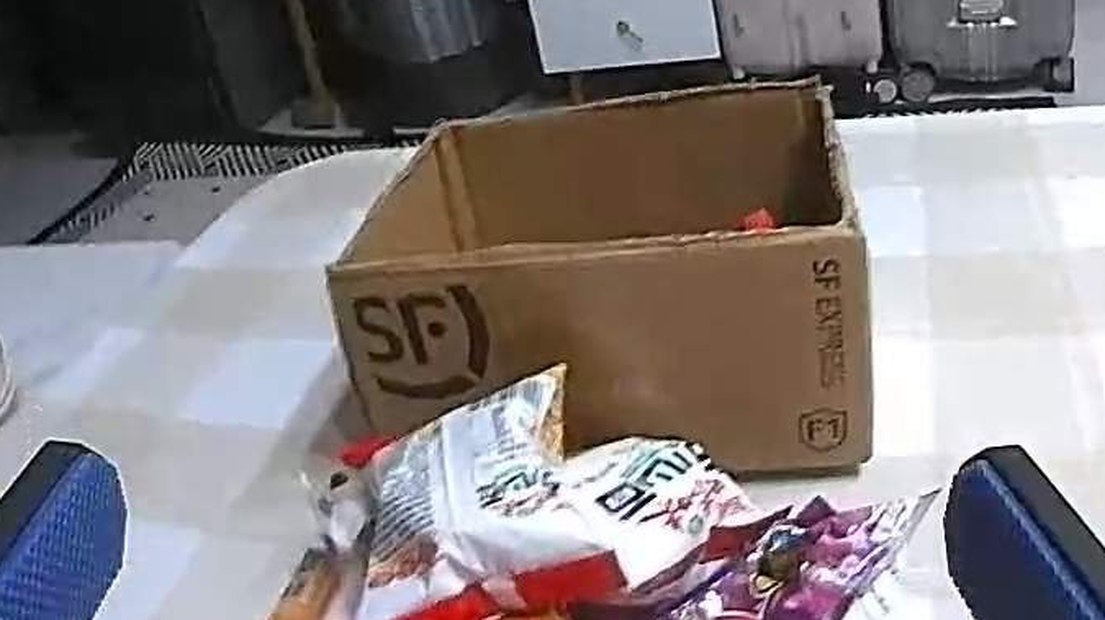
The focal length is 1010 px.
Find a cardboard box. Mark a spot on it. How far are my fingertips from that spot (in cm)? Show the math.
Where the fingertips would meet: at (536, 450), depth ≈ 12.9 cm
Cardboard box: at (437, 265), depth ≈ 38.5 cm
Ahead = object depth − fingertip depth = 38.5 − 12.9 = 25.6 cm
Right of the fingertips ≈ -3.6 cm
Down from the fingertips ≈ -0.1 cm
Straight-line distance = √(ahead² + right² + down²) = √(25.6² + (-3.6)² + (-0.1)²) = 25.9 cm
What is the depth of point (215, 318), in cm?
61.2
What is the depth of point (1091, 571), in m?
0.081
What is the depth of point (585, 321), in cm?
37.6
